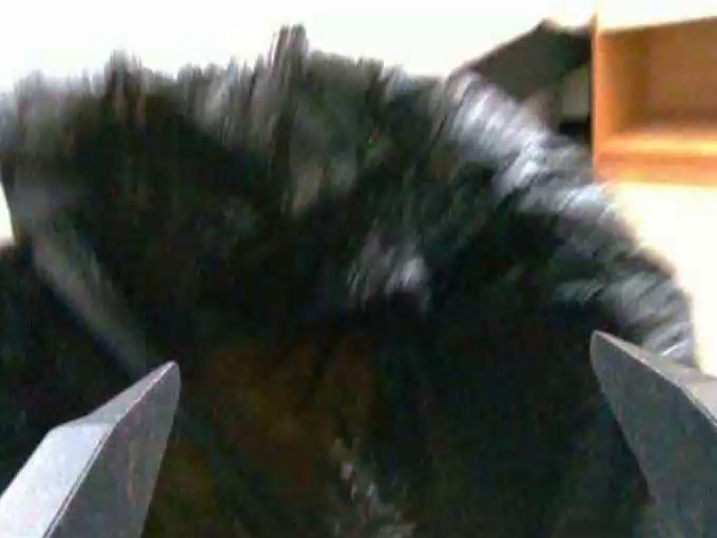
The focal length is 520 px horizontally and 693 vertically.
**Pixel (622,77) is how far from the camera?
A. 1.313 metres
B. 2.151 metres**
A. 1.313 metres

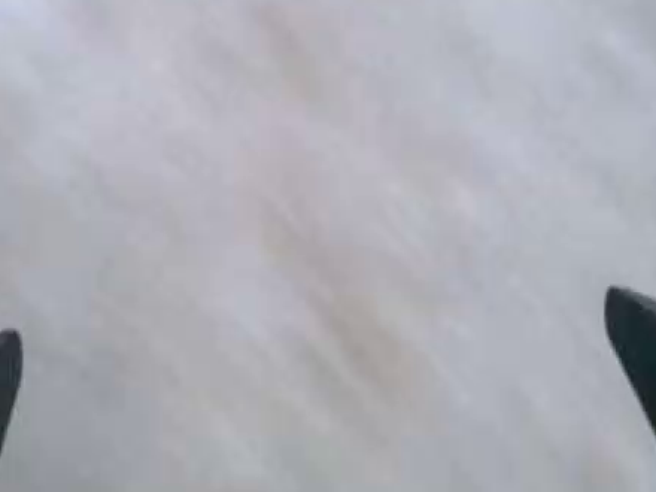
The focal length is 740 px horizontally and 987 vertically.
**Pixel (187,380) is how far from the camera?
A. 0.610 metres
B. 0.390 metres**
B. 0.390 metres

